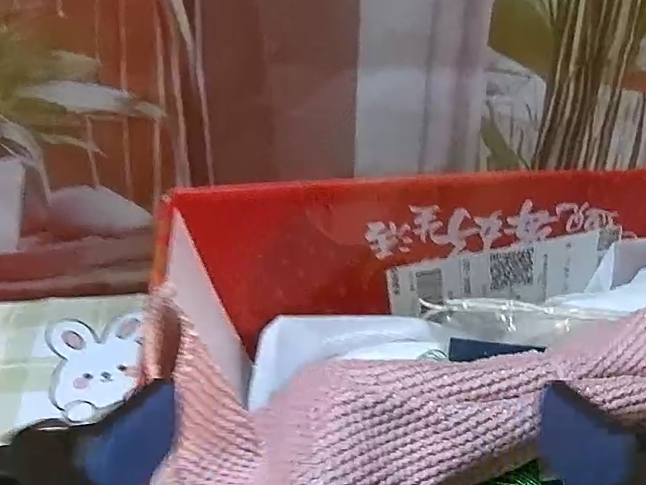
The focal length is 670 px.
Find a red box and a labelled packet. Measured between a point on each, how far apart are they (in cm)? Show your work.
Red box: pixel (298, 245), depth ~ 31.6 cm
Labelled packet: pixel (482, 273), depth ~ 33.8 cm
Gap across the image ~ 9.4 cm
Depth gap = 33.8 - 31.6 = 2.2 cm
Straight-line distance = sqrt(gap across the image**2 + depth gap**2) = sqrt(9.4**2 + 2.2**2) = 9.7 cm
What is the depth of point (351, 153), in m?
0.494
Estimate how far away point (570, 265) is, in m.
0.342
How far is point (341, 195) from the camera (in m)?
0.304
